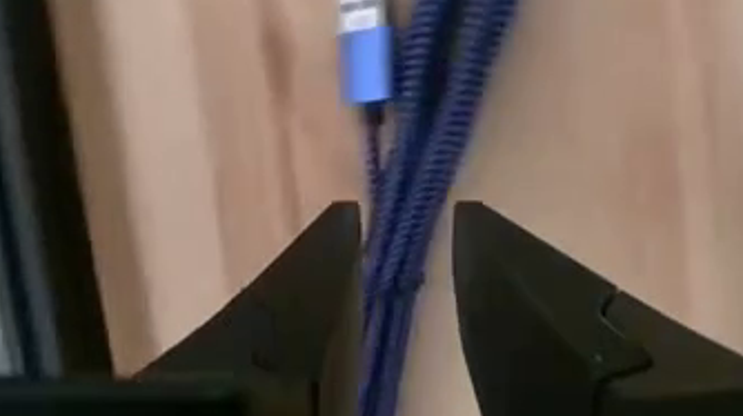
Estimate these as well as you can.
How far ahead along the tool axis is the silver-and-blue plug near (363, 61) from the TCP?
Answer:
53 mm
